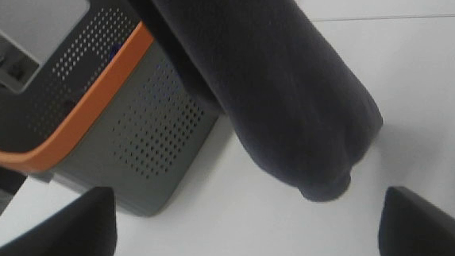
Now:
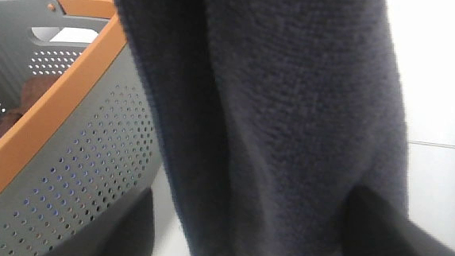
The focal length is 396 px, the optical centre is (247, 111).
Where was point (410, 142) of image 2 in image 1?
[450, 27]
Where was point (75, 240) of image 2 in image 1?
on the gripper
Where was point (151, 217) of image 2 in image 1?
on the gripper
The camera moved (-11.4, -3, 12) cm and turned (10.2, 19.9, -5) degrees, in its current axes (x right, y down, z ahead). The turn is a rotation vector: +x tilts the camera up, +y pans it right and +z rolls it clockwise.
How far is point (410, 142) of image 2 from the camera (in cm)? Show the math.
Same point in image 1: (450, 27)
Lens distortion: small
Without the rotation = (450, 27) rotated by (-10.2, -19.9, 5) degrees = (298, 114)
Shift in x = 298 - 410 = -112 px
Pixels from centre = 298 - 247 = 51 px
Depth = (focal length * move right - pixels from centre * move ahead) / shift = (396 * (-11.4) - 51 * 12) / (-112) = (-4514.4 - 612) / (-112) = -5126.4 / (-112) = 45.8 cm
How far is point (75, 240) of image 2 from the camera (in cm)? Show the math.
Same point in image 1: it moves with the camera, so can't triangulate
Estimated depth ~ 8.6 cm
